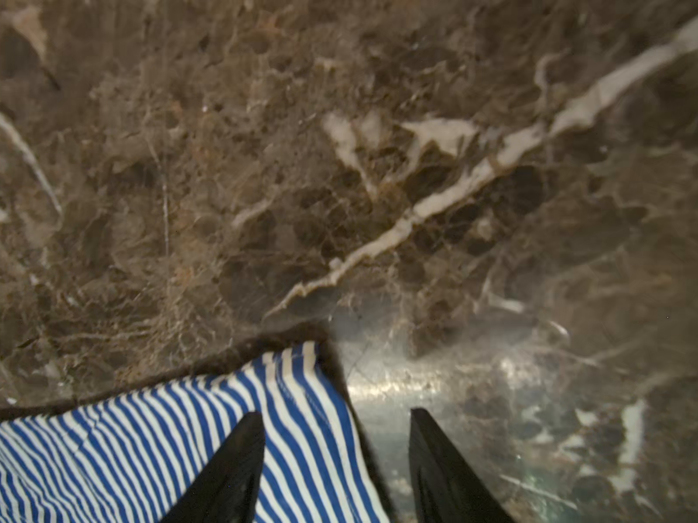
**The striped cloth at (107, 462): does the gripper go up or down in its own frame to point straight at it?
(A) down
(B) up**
A

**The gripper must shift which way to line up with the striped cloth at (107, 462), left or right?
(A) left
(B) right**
A

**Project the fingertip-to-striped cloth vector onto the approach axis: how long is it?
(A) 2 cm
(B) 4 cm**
B

